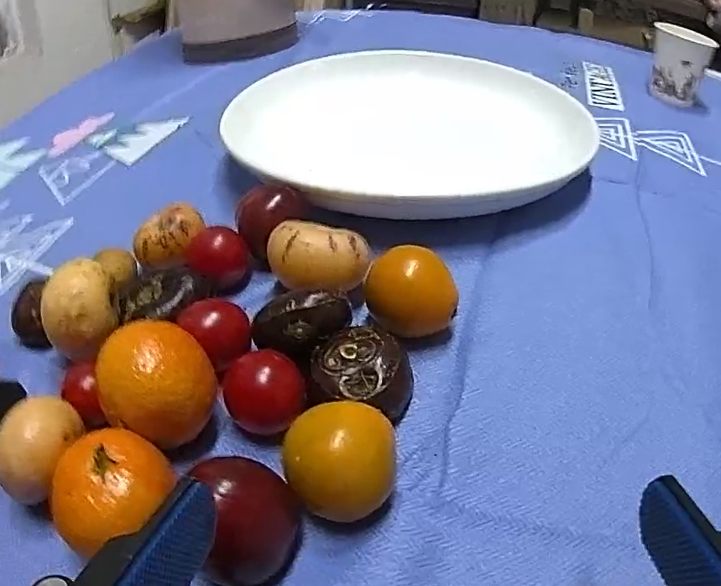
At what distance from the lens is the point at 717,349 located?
0.20 meters

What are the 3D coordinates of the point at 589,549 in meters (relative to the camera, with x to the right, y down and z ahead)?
(0.075, 0.085, 0.143)

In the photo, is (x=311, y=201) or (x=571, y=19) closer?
(x=311, y=201)

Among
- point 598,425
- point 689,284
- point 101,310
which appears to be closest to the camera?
point 598,425

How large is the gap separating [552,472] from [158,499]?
135mm

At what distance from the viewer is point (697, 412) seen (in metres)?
0.18

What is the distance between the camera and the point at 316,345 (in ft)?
0.64

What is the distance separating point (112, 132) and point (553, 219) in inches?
15.77

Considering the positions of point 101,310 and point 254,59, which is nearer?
point 101,310

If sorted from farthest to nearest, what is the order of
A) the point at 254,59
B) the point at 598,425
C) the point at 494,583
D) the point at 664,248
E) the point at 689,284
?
the point at 254,59 → the point at 664,248 → the point at 689,284 → the point at 598,425 → the point at 494,583

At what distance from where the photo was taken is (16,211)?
1.136 ft

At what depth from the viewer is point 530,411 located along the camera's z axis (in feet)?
0.62

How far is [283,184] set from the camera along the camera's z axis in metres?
0.26

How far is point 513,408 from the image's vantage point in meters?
0.19

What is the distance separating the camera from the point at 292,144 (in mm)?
359

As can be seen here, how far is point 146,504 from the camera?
0.14 meters

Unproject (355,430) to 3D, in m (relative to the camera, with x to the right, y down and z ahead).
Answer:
(-0.002, 0.041, 0.151)

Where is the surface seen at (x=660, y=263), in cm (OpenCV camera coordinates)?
(16.7, -2.0, 25.4)

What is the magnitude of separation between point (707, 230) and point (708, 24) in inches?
47.48

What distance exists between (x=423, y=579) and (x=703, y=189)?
342 mm

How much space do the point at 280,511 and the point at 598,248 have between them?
21.9cm

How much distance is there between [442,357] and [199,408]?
3.99 inches
